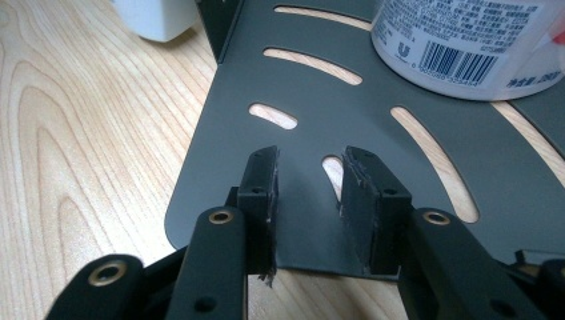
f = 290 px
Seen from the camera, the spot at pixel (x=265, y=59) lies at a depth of 157 mm.
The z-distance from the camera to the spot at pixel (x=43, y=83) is 166 mm.
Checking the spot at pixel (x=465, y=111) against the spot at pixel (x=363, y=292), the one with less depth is the spot at pixel (x=363, y=292).
